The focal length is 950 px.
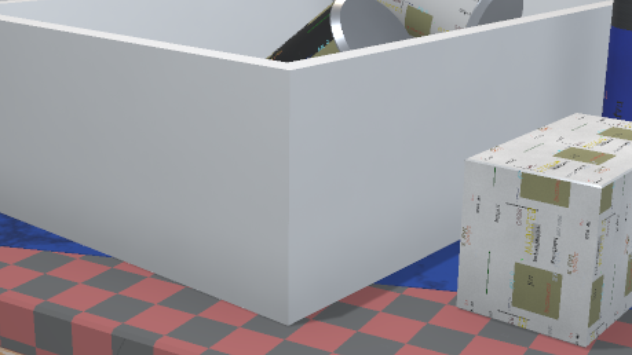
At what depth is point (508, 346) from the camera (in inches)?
16.84

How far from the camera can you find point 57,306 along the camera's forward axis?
46.1 centimetres

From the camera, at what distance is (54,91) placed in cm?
52.3

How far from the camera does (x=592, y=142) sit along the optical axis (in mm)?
472

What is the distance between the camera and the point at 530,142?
0.471m

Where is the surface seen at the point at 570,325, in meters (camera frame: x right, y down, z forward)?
(0.114, 0.066, 0.427)

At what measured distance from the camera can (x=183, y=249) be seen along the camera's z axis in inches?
18.90

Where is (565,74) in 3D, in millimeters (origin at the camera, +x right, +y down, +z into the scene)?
(162, -67, 619)

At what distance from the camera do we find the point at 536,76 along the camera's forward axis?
23.13 inches

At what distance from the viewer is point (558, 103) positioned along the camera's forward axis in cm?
62.0

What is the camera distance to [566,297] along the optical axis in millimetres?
425
